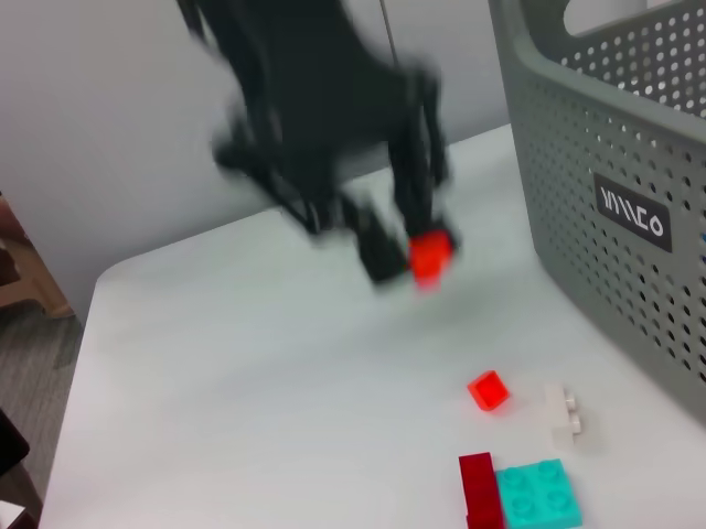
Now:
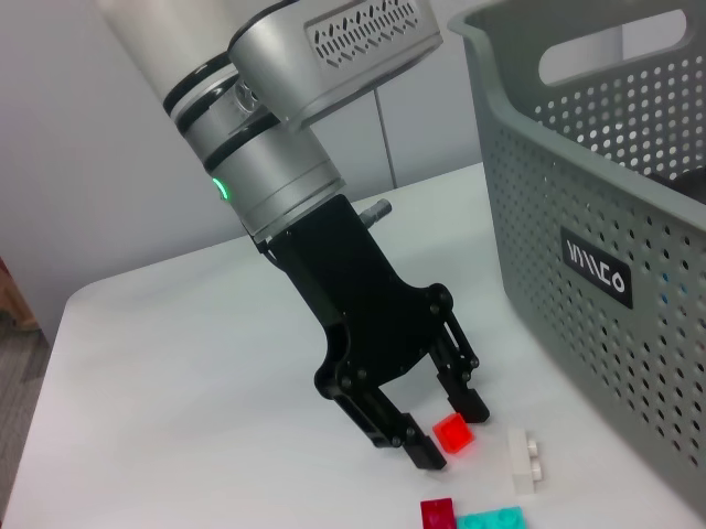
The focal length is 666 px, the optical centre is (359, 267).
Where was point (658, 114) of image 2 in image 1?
[687, 62]
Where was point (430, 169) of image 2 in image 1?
[452, 135]
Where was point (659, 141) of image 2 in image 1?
[689, 91]
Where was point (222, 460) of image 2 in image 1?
[258, 425]
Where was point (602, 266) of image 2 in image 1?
[639, 210]
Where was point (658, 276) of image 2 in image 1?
[698, 214]
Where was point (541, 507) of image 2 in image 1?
[581, 459]
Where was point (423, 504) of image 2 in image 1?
[461, 459]
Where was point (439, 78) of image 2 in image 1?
[459, 41]
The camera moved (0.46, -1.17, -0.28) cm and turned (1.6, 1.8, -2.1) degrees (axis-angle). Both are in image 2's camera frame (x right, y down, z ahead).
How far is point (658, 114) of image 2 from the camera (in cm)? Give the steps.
In image 1: (687, 62)
Lens distortion: small
Without the rotation = (687, 62) rotated by (-1.6, -1.8, 2.1) degrees = (666, 97)
Disparity in y = 97 - 114 = -17 px
Pixels from centre = 97 - 267 = -170 px
Depth = (focal length · move down - pixels from centre · move ahead) / disparity = (666 · (-1.17) - (-170) · (-0.28)) / (-17) = (-779.22 - 47.6) / (-17) = -826.82 / (-17) = 48.6 cm
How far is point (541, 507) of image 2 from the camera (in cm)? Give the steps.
In image 1: (581, 459)
Lens distortion: small
Without the rotation = (581, 459) rotated by (-1.6, -1.8, 2.1) degrees = (552, 485)
Disparity in y = 485 - 507 = -22 px
Pixels from centre = 485 - 267 = 218 px
Depth = (focal length · move down - pixels from centre · move ahead) / disparity = (666 · (-1.17) - 218 · (-0.28)) / (-22) = (-779.22 - (-61.04)) / (-22) = -718.18 / (-22) = 32.6 cm
